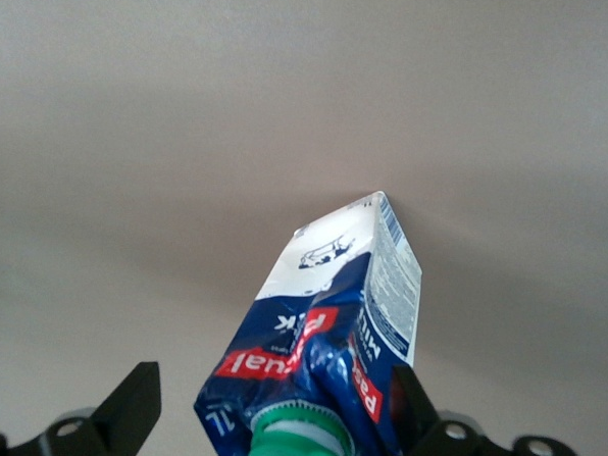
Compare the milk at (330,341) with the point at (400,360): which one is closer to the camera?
The milk at (330,341)

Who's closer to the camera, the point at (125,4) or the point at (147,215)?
The point at (125,4)

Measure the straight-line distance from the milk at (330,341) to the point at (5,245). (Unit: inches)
15.0 inches

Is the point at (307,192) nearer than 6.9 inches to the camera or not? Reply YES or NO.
NO

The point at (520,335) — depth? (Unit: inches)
11.3 inches

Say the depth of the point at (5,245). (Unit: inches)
14.5 inches

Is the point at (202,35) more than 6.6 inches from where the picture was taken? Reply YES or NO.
YES

